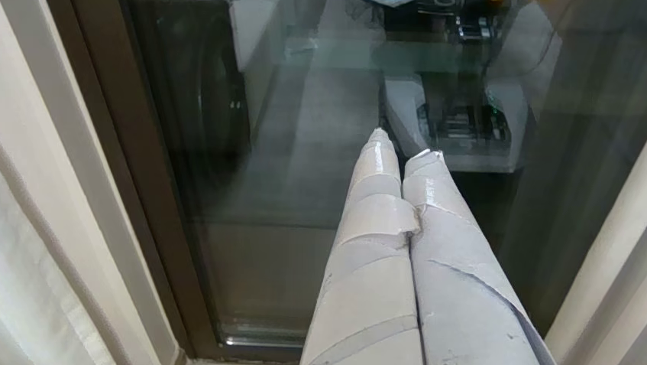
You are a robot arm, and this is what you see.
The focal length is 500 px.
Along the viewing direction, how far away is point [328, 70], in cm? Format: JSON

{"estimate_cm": 75.5}

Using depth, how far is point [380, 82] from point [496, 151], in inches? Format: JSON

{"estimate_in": 9.1}

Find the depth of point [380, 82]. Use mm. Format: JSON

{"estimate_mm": 754}

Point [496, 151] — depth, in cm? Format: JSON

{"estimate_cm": 80.9}

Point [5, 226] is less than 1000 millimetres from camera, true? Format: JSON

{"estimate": true}

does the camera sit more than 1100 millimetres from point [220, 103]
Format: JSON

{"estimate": false}

